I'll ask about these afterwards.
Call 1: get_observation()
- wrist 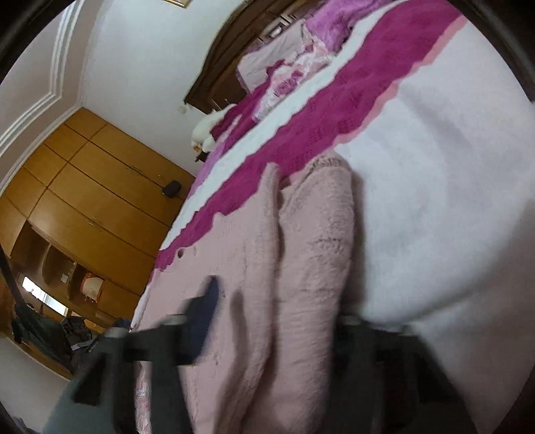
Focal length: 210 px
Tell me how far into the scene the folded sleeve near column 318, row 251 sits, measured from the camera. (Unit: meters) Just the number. 0.08
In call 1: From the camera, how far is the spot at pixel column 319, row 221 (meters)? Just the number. 0.09
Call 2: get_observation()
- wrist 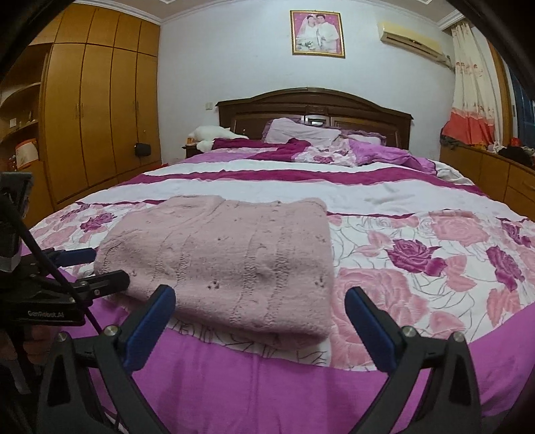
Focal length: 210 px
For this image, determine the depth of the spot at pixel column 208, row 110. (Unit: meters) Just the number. 2.05
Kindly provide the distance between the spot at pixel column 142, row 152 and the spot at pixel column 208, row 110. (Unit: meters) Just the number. 0.93
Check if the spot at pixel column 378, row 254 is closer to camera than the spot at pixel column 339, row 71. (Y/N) Y
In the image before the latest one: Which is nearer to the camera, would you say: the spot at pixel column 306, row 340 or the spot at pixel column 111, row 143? spot at pixel column 306, row 340
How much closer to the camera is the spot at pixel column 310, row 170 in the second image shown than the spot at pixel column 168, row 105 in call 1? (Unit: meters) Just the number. 1.04
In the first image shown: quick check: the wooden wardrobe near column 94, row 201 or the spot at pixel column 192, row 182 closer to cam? wooden wardrobe near column 94, row 201
